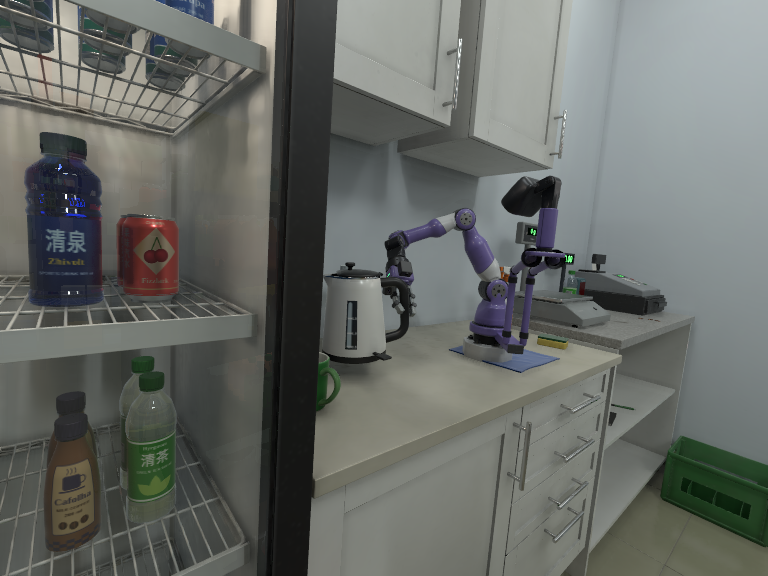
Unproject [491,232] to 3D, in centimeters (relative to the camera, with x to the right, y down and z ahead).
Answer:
(51.4, -26.5, 175.6)

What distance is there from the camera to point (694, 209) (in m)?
2.066

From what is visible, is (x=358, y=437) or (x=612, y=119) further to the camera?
(x=612, y=119)

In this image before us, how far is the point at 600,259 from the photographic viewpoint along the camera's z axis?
89.32 inches

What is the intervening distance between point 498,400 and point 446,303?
829mm

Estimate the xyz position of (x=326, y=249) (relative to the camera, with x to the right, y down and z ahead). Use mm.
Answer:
(-185, -124, 1183)

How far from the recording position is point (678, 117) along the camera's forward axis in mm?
2113

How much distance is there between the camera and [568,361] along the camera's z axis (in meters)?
1.144

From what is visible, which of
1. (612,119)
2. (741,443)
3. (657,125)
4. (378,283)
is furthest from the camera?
(612,119)

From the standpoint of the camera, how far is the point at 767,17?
1.838 meters

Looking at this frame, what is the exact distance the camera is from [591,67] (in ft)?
7.192

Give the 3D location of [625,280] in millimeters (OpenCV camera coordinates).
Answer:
(1363, -42, 2074)

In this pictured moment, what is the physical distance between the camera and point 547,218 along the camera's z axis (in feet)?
2.249

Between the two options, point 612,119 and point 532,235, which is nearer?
point 532,235

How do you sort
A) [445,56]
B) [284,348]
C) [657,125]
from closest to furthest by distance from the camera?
[284,348], [445,56], [657,125]

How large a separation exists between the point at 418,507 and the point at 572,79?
231.7 centimetres

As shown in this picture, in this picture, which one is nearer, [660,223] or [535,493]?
[535,493]

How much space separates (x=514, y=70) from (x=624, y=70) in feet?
5.664

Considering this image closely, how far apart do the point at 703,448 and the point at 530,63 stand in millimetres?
2203

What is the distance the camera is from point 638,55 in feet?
7.396

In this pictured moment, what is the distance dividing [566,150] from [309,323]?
221.2 centimetres

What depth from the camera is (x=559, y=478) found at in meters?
1.126

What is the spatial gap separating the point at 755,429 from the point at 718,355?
1.279 feet
